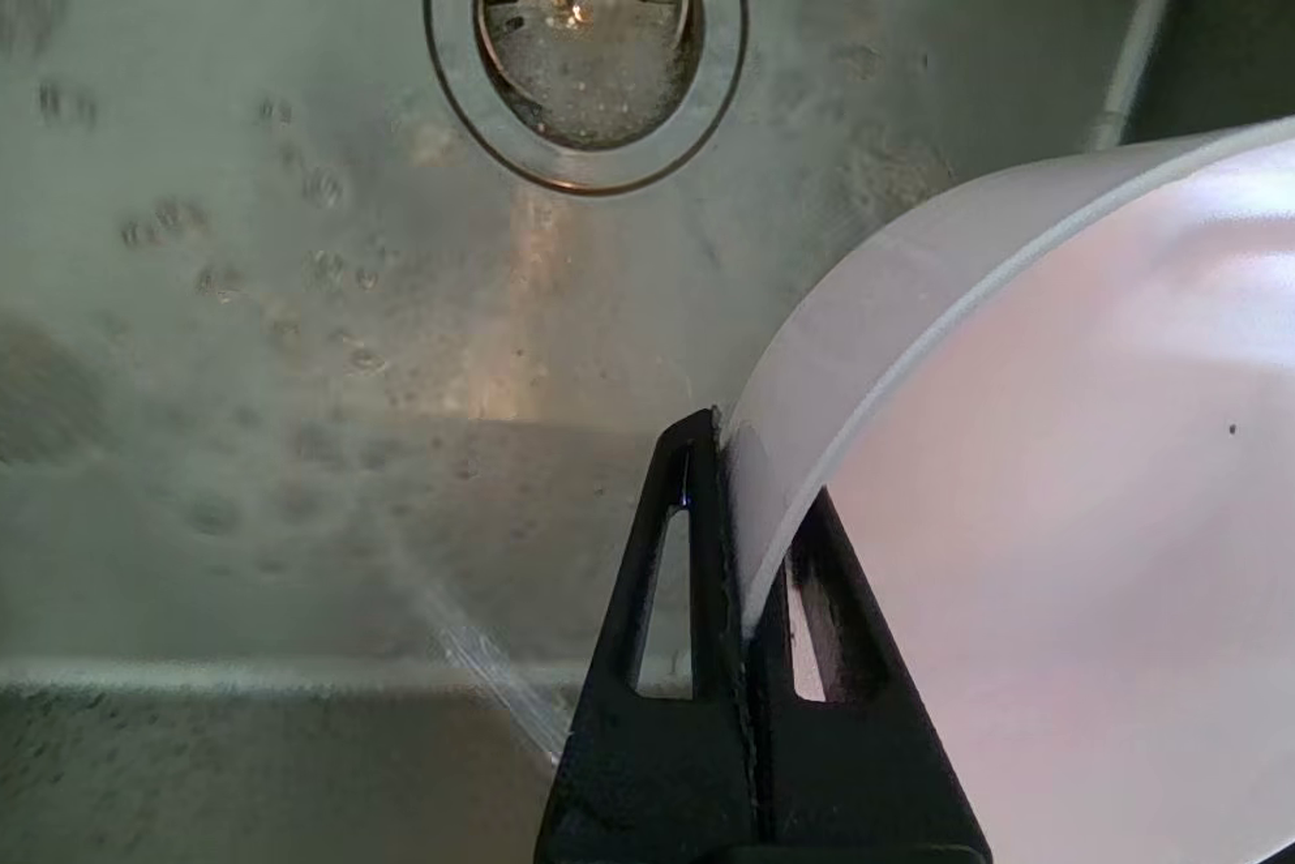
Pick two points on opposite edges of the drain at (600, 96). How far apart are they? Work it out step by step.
Actual span ≈ 10.1 cm
Endpoints: (449, 96), (729, 96)
Apparent span = 729 - 449 = 280 px
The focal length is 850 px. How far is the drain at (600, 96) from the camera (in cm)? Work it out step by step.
Distance from the camera = focal length · actual span / apparent span = 850 · 10.1 / 280 = 30.7 cm
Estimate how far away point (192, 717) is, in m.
0.317
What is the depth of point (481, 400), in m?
0.328
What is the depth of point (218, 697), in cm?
32.8
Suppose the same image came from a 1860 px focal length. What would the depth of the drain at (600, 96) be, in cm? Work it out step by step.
Distance from the camera = focal length · actual span / apparent span = 1860 · 10.1 / 280 = 67.1 cm
